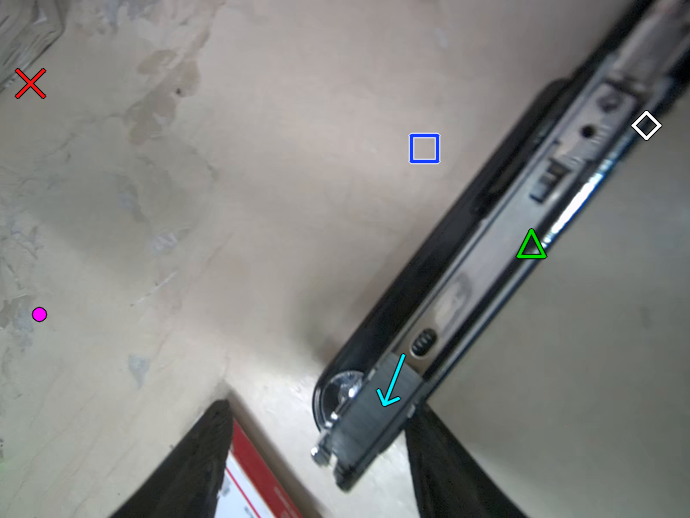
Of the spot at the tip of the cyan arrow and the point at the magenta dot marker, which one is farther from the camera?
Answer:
The point at the magenta dot marker
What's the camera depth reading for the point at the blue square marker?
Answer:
Approx. 12.0 cm
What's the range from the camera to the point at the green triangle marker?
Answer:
Approx. 8.5 cm
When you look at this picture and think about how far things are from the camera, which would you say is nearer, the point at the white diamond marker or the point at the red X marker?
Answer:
The point at the white diamond marker
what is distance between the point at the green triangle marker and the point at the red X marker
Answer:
Approx. 31.1 cm
